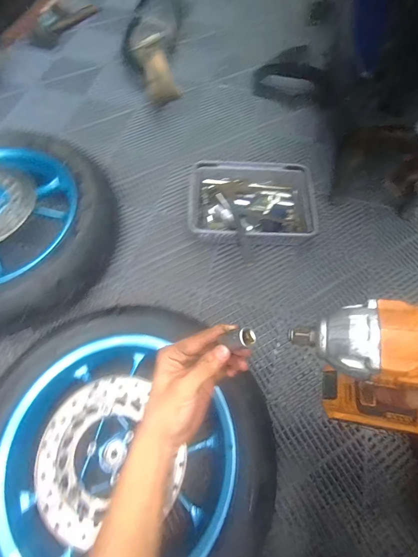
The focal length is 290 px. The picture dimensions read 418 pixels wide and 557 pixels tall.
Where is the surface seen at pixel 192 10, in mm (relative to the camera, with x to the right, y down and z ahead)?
(-64, -1047, 1129)

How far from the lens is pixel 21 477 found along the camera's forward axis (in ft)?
1.522

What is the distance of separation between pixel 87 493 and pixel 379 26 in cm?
96.0

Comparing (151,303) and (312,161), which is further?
(312,161)

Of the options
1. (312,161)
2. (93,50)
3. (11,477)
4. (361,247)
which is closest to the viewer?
(11,477)

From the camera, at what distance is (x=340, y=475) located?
546mm

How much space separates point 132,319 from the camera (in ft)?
1.862

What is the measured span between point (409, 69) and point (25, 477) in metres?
1.004

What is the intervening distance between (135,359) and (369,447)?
19.18 inches

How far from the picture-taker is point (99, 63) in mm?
1064

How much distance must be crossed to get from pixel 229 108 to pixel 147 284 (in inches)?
26.80

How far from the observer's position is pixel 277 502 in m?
0.523

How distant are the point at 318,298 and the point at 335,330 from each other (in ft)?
1.685

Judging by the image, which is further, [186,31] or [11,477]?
[186,31]

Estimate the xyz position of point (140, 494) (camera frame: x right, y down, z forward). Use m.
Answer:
(-0.066, 0.207, 0.276)

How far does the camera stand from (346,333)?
0.212 m

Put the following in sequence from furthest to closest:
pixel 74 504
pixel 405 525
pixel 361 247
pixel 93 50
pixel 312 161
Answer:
1. pixel 93 50
2. pixel 312 161
3. pixel 361 247
4. pixel 405 525
5. pixel 74 504

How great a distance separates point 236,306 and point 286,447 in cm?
30.2

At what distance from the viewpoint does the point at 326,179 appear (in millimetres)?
860

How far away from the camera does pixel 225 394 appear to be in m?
0.505

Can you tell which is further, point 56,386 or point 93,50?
point 93,50

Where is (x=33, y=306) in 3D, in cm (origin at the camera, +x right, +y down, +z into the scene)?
(-34.4, 5.4, 56.5)

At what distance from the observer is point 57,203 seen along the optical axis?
0.716 metres
